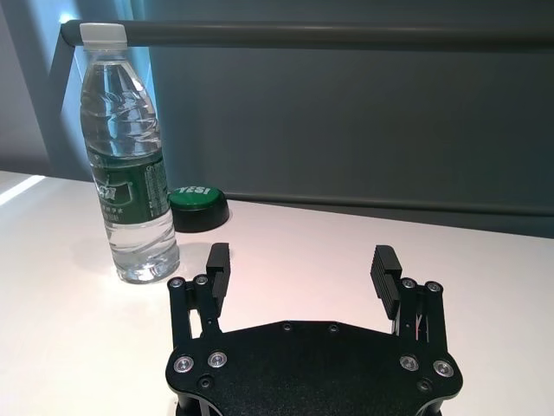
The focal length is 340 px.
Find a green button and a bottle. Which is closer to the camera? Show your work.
Green button: pixel (189, 197), depth ≈ 42.6 cm
Bottle: pixel (119, 127), depth ≈ 25.8 cm
Comparison: 25.8 < 42.6
Closer: bottle
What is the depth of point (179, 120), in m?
0.967
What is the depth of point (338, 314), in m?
0.297
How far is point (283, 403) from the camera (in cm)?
9.1
